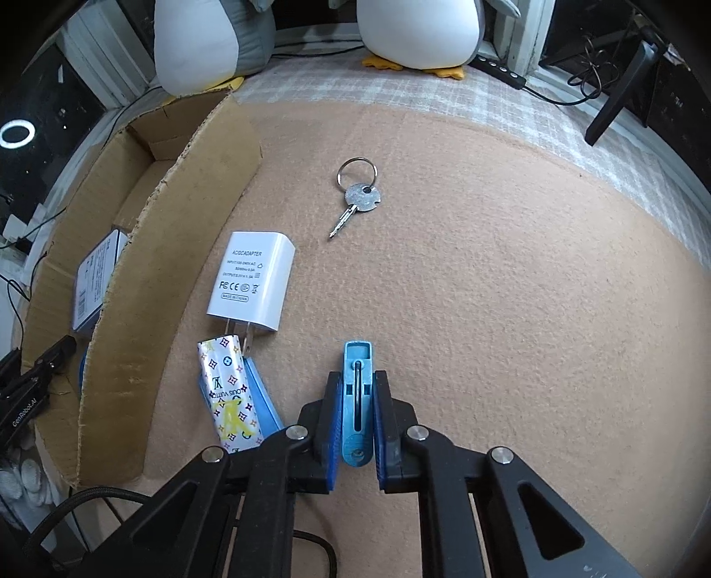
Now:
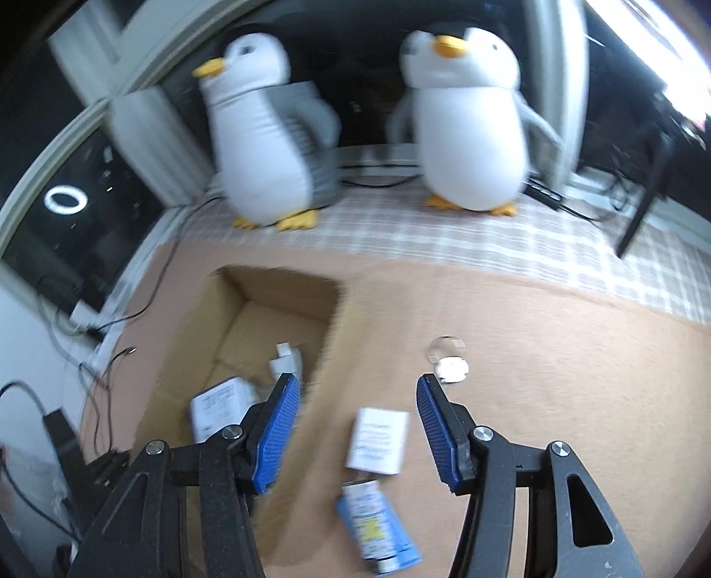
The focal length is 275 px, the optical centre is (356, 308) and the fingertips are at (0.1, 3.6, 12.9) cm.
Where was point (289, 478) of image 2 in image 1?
[134, 332]
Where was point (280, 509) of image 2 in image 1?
[126, 382]
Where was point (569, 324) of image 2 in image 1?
[528, 177]
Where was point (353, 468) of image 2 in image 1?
[213, 317]
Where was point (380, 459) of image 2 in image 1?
[244, 301]
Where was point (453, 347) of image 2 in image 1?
[364, 172]
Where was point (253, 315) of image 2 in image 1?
[155, 172]
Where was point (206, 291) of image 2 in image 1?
[111, 149]
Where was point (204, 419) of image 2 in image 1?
[81, 284]
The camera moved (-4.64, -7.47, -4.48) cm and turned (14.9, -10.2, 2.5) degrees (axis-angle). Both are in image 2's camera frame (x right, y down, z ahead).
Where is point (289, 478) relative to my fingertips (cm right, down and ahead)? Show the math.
Match in image 1: (134, 332)
Lens distortion: too large to triangulate
Estimated depth ~ 15.9 cm
Right of the camera ~ -4.7 cm
Down from the camera ~ 11.7 cm
From the fingertips = (right, down, depth) - fingertips = (-4.7, 11.7, 15.9) - (0.1, 3.6, 12.9) = (-4.8, 8.1, 3.0) cm
Between the fingers? no
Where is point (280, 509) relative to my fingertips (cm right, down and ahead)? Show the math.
Match in image 1: (126, 382)
Lens distortion: too large to triangulate
Estimated depth ~ 15.3 cm
Right of the camera ~ -5.5 cm
Down from the camera ~ 14.4 cm
From the fingertips = (right, down, depth) - fingertips = (-5.5, 14.4, 15.3) - (0.1, 3.6, 12.9) = (-5.6, 10.8, 2.4) cm
Between the fingers? no
